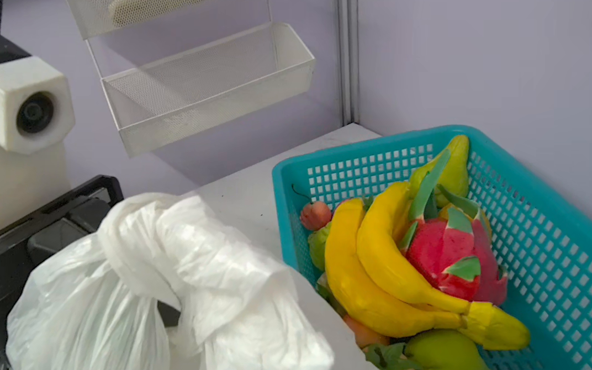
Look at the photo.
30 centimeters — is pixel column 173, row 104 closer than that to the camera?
no
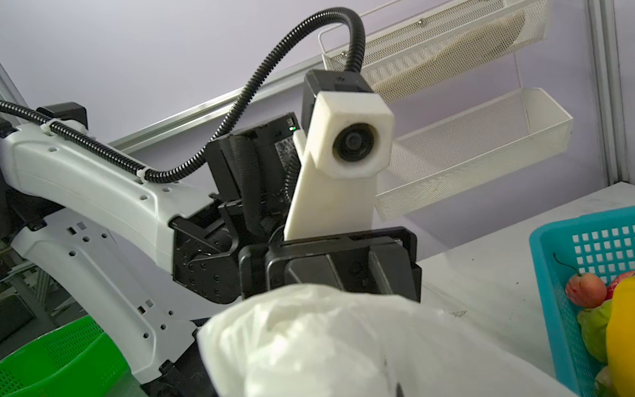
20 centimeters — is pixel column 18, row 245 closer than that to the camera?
no
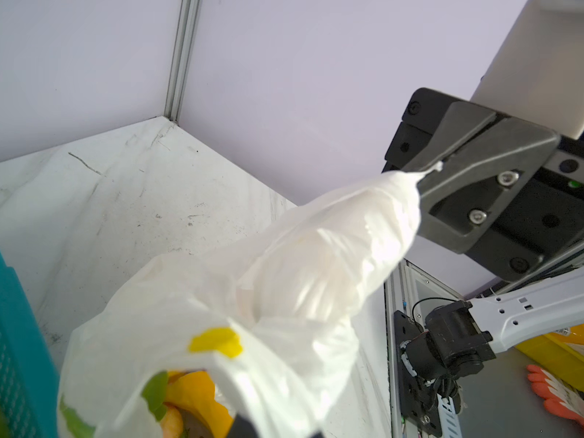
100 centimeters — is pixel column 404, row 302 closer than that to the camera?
yes
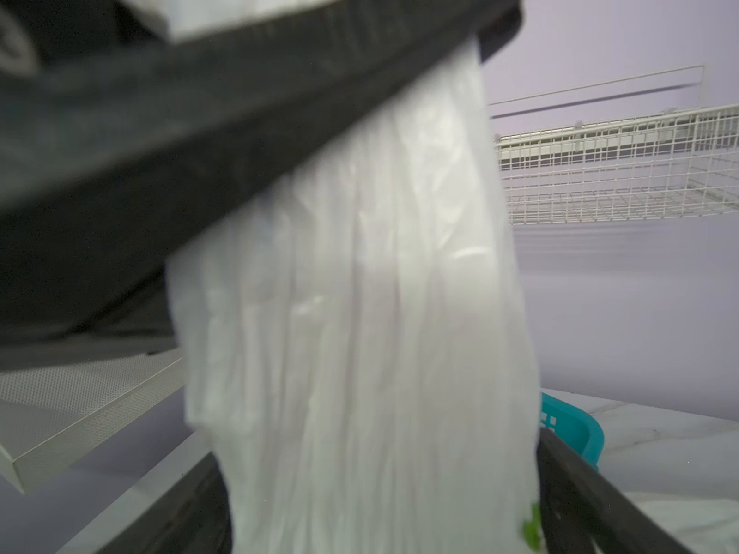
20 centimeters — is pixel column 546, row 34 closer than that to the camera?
no
